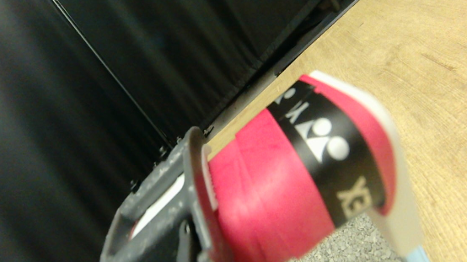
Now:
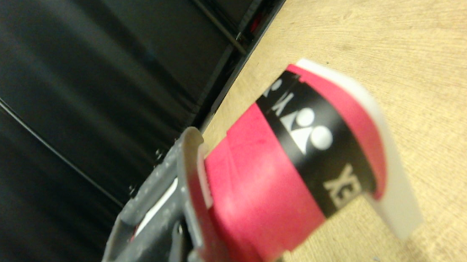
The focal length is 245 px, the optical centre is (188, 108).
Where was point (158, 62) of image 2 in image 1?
[230, 0]
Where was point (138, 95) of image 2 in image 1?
[199, 35]
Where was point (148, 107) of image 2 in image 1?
[207, 50]
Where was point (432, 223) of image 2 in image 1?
out of view
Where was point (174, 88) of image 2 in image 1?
[240, 34]
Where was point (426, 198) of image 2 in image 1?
out of view
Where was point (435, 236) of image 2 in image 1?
out of view
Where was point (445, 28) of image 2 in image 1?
out of view
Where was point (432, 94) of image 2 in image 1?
out of view
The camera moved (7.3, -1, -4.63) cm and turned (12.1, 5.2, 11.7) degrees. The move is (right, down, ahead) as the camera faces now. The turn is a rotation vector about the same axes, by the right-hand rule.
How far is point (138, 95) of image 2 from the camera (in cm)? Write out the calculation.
In image 1: (199, 35)
Lens distortion: small
With the camera's turn undone = (199, 35) rotated by (-12.1, -5.2, -11.7) degrees = (167, 90)
Shift in x = 167 - 138 = 29 px
Pixels from centre = 167 - 188 = -21 px
Depth = (focal length × move right - pixels from centre × move ahead) / shift = (245 × 7.3 - (-21) × (-4.63)) / 29 = (1788.5 - 97.23) / 29 = 1691.27 / 29 = 58.3 cm
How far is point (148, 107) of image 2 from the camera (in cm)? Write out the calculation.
In image 1: (207, 50)
Lens distortion: small
With the camera's turn undone = (207, 50) rotated by (-12.1, -5.2, -11.7) degrees = (178, 102)
Shift in x = 178 - 148 = 30 px
Pixels from centre = 178 - 188 = -10 px
Depth = (focal length × move right - pixels from centre × move ahead) / shift = (245 × 7.3 - (-10) × (-4.63)) / 30 = (1788.5 - 46.3) / 30 = 1742.2 / 30 = 58.1 cm
